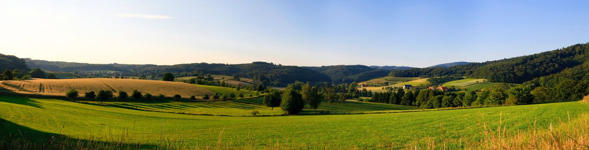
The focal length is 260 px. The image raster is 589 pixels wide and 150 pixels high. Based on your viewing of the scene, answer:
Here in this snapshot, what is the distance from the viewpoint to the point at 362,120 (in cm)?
3494

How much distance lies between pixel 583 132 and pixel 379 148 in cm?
1118

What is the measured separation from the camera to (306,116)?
49156mm

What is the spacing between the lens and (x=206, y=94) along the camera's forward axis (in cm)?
7788

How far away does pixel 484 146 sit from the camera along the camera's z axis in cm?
500

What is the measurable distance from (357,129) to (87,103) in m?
58.2

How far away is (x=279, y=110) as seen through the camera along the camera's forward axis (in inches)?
2532

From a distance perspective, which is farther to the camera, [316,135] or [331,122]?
[331,122]

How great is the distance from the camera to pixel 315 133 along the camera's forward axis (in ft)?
84.9

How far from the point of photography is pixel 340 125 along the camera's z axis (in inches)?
1206

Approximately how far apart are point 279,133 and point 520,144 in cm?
2288

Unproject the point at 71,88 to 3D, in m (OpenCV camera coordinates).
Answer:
(-57.57, 3.37, 66.50)

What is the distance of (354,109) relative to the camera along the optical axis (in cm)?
7500

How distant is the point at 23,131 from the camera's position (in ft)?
64.4

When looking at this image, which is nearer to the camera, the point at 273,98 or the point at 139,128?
the point at 139,128

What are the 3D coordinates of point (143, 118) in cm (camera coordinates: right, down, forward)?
(-2295, 653, 3912)

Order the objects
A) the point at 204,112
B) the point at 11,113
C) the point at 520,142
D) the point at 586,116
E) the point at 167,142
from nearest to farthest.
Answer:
1. the point at 520,142
2. the point at 586,116
3. the point at 167,142
4. the point at 11,113
5. the point at 204,112

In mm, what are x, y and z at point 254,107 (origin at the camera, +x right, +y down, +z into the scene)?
(-11168, 8970, 71500)

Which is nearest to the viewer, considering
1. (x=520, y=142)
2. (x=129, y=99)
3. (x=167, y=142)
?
(x=520, y=142)

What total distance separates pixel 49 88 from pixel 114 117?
47318 millimetres

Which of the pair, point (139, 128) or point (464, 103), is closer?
point (139, 128)

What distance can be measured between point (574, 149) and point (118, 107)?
6552 cm

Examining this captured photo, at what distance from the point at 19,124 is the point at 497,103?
8712cm
